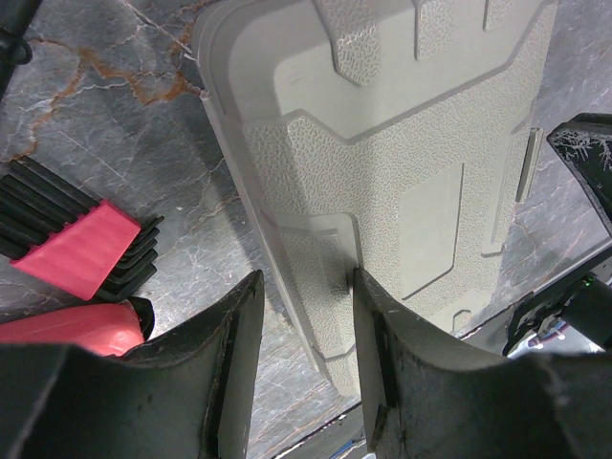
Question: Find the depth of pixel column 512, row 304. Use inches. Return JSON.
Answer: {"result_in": 16}

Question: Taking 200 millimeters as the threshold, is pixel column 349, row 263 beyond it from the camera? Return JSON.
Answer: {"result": false}

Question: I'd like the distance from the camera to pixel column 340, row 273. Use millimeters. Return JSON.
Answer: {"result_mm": 141}

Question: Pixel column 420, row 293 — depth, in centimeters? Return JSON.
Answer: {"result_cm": 18}

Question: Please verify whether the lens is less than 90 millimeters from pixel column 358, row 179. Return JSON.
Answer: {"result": false}

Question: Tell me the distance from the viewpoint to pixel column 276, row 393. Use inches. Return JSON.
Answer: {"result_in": 10}

